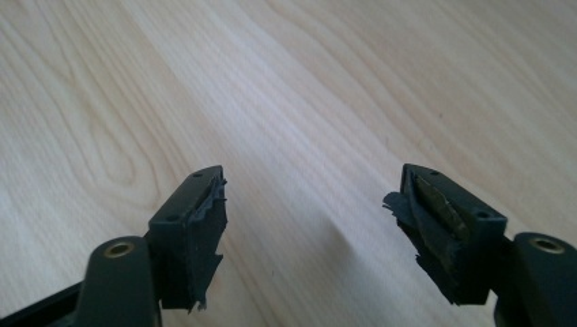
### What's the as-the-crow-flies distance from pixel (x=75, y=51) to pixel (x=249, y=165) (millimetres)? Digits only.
94

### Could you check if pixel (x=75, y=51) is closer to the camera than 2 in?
No

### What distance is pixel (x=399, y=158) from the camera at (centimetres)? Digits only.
14.6

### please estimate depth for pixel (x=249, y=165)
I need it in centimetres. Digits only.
12.8

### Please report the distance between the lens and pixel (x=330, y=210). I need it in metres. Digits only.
0.127

